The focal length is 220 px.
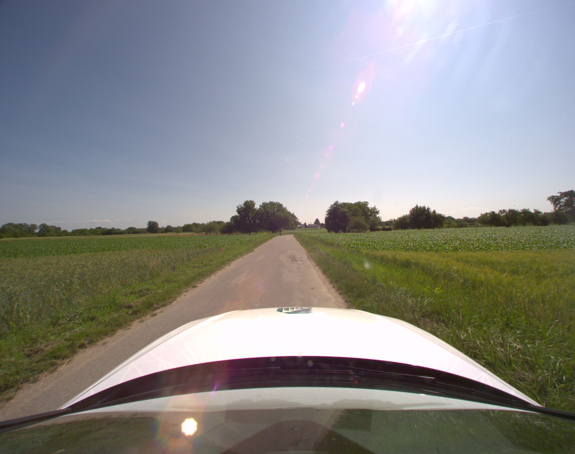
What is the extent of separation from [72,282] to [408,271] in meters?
8.97

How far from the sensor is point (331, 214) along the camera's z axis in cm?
6598

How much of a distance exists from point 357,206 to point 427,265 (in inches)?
2571

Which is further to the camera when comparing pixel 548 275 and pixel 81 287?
pixel 548 275

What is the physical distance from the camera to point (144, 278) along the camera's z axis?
23.0ft

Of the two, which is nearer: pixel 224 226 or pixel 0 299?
pixel 0 299

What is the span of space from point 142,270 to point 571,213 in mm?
129813

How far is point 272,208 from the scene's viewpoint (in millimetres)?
79454

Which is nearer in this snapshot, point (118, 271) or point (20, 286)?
point (20, 286)

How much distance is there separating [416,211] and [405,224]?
277 inches

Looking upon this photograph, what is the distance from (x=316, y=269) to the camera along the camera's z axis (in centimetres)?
777

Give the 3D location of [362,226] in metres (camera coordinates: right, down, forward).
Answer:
(19.28, 0.13, 58.56)

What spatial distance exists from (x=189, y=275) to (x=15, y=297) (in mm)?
3374

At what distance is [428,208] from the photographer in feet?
254

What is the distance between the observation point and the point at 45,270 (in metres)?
6.99

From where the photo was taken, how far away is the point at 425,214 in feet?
247

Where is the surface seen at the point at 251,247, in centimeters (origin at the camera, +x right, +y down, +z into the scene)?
(-317, 168, 1722)

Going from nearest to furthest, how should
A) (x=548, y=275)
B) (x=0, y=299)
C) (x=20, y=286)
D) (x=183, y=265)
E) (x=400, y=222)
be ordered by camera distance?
(x=0, y=299) → (x=20, y=286) → (x=548, y=275) → (x=183, y=265) → (x=400, y=222)

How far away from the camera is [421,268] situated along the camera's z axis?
21.8ft

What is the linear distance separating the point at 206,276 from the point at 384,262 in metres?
6.36

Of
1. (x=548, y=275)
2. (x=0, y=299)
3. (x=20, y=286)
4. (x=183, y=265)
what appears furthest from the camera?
(x=183, y=265)

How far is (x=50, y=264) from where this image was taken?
831cm

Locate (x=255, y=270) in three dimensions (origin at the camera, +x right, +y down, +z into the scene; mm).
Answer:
(-1285, 1587, 7728)
